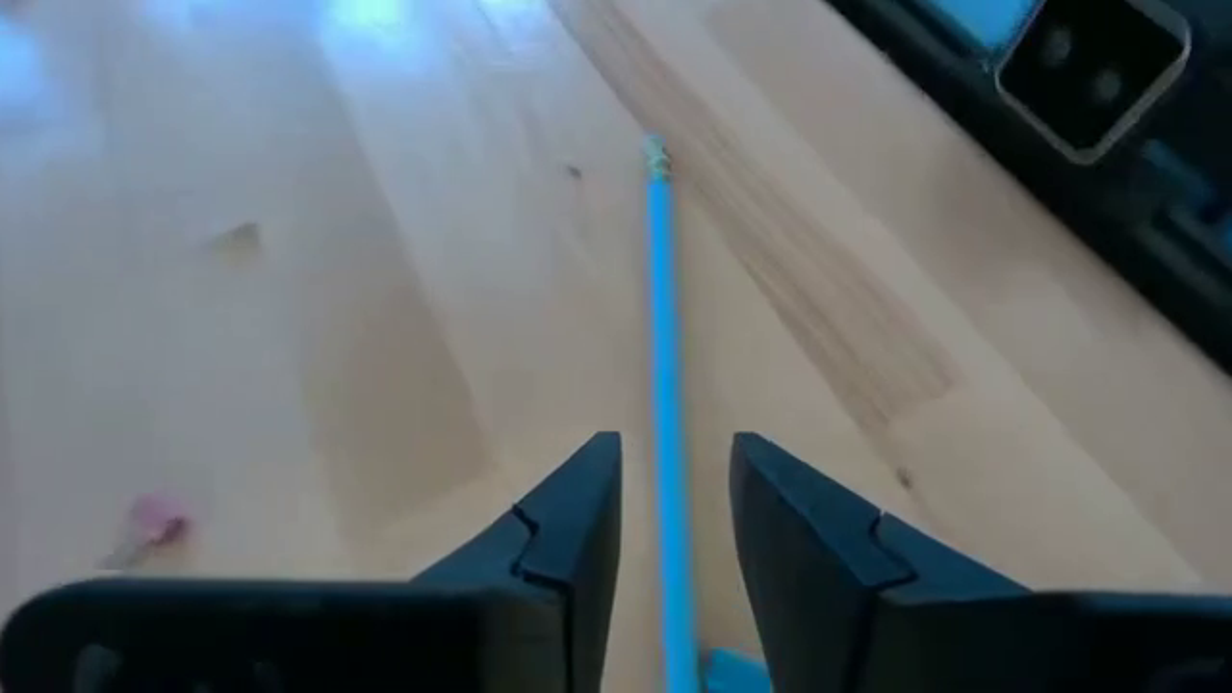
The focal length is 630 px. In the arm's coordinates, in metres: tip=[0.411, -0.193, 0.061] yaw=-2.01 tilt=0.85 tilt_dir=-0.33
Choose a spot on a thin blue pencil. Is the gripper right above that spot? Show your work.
Thin blue pencil: pixel (661, 243)
Where the gripper would land: (690, 538)
Gap right in the image ~ -0.004 m
Gap up in the image ~ 0.094 m
Image right, in the arm's axes = (cos(yaw), sin(yaw)) = (cos(-2.01), sin(-2.01)) = (-0.425, -0.905)
Image up, in the arm's axes = (-sin(yaw), cos(yaw)) = (0.905, -0.425)
Move = gap right * image right + gap up * image up = -0.004 * (-0.425, -0.905) + 0.094 * (0.905, -0.425) = (0.087, -0.036) m
New position = tip + move = (0.411, -0.193) + (0.087, -0.036) = (0.498, -0.229) m
Length of the move = sqrt(0.087**2 + (-0.036)**2) = 0.094 m
Lined up (within 0.02 m)? 0.094 >= 0.02, so no
